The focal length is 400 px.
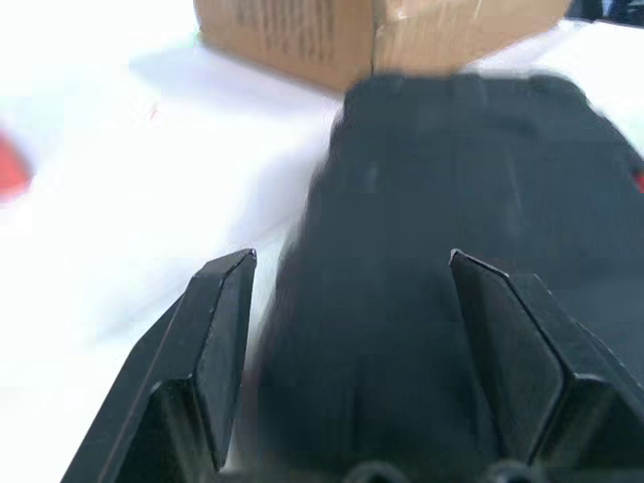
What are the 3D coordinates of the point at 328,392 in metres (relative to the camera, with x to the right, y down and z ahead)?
(0.001, 0.034, 0.089)

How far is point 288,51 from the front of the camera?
0.391 meters

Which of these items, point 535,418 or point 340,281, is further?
point 340,281

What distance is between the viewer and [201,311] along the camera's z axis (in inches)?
2.74

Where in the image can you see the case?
[453,202]

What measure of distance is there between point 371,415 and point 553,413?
36 millimetres

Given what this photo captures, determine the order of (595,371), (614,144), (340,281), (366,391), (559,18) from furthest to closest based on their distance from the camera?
(559,18) > (614,144) > (340,281) > (366,391) > (595,371)

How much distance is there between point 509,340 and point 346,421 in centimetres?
3.7

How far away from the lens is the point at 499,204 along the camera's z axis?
14.0cm

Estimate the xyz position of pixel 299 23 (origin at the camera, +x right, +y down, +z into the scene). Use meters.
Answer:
(-0.022, -0.200, 0.364)

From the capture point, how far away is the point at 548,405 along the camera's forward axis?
0.206ft

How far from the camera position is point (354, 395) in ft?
0.290

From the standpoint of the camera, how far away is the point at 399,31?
1.078 ft

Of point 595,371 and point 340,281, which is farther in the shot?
point 340,281

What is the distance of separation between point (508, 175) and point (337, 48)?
249 millimetres

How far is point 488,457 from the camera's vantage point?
0.253 feet

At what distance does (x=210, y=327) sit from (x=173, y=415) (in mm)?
14

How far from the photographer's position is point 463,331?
9.6cm
